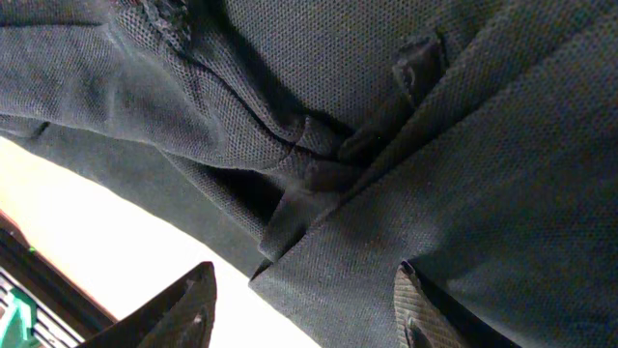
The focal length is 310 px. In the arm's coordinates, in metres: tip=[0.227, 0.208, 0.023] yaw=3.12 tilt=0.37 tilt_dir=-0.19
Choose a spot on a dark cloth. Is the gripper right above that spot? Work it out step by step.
Dark cloth: at (458, 183)
Going straight down, the gripper lands at: (314, 270)
Gap right in the picture: about 0.036 m
Gap up in the picture: about 0.039 m
Picture right, in the arm's axes = (cos(yaw), sin(yaw)) = (cos(3.12), sin(3.12)) = (-1.000, 0.022)
Picture up, in the arm's axes = (-sin(yaw), cos(yaw)) = (-0.022, -1.000)
Move = gap right * picture right + gap up * picture up = 0.036 * (-1.000, 0.022) + 0.039 * (-0.022, -1.000) = (-0.037, -0.038) m
New position = tip + move = (0.227, 0.208) + (-0.037, -0.038) = (0.190, 0.170) m
Distance to move = sqrt((-0.037)^2 + (-0.038)^2) = 0.053 m
Lined up (within 0.02 m)? 0.053 >= 0.02, so no
